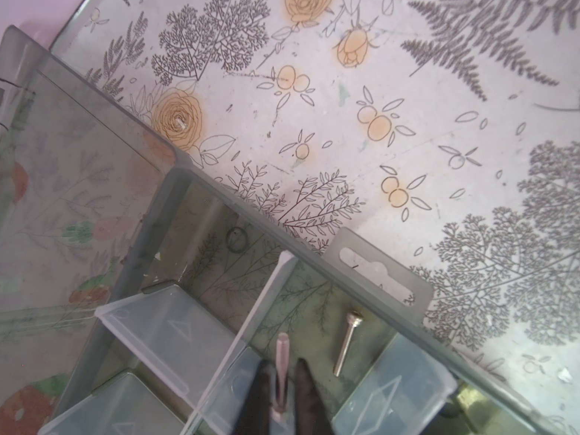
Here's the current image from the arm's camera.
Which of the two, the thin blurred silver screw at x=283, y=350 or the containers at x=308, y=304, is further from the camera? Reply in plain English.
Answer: The containers is deeper.
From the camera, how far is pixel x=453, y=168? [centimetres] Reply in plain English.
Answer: 12.7 cm from the camera.
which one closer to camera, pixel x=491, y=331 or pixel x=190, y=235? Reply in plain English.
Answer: Pixel x=491, y=331, I think.
